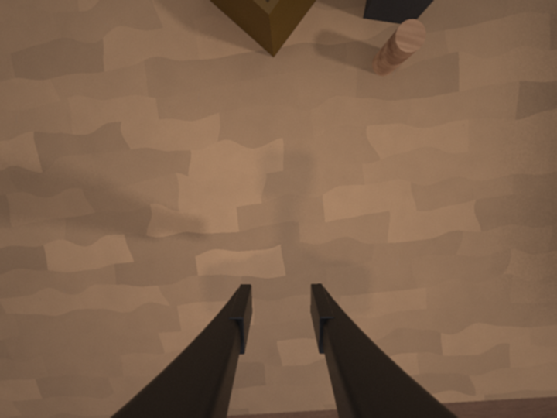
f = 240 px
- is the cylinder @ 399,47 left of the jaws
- no
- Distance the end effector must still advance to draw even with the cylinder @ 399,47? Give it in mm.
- around 34 millimeters
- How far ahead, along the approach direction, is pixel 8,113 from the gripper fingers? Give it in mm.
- around 83 millimeters
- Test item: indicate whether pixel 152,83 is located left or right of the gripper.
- left
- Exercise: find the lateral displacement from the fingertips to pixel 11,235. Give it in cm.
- 24.6 centimeters to the left
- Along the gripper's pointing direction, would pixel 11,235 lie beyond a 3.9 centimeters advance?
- yes
